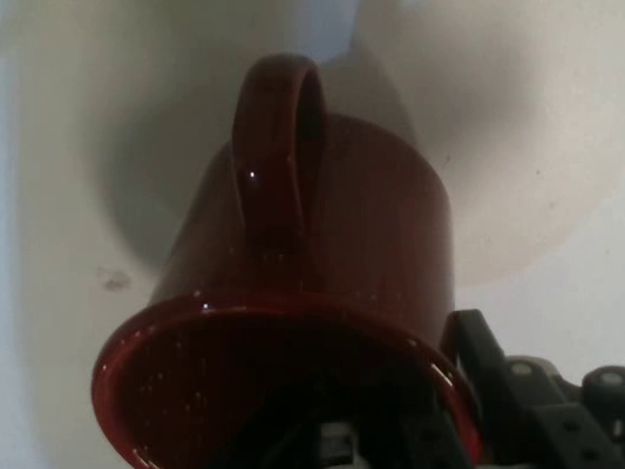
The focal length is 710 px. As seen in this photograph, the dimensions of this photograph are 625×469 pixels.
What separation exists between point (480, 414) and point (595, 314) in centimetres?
14.0

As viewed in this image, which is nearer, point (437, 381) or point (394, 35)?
point (437, 381)

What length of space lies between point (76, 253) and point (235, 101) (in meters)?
0.085

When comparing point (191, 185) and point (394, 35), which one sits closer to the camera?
point (394, 35)

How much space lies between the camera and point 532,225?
0.251 metres

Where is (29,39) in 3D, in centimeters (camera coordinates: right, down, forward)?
(-9.0, -6.2, 22.9)

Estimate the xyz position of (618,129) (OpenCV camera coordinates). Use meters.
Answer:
(0.101, -0.035, 0.234)

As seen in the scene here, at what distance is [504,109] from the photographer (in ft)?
0.765

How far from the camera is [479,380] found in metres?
0.148

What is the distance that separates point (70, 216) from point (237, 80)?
8.0cm

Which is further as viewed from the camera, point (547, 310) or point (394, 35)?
point (547, 310)

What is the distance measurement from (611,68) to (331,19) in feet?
0.296

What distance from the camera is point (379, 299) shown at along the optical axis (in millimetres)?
140

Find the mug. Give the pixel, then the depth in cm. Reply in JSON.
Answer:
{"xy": [298, 306], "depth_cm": 13.2}

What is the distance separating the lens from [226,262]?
0.143 m

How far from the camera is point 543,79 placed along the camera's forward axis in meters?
0.228

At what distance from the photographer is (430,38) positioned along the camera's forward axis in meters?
0.224

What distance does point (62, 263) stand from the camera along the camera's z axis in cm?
26.6
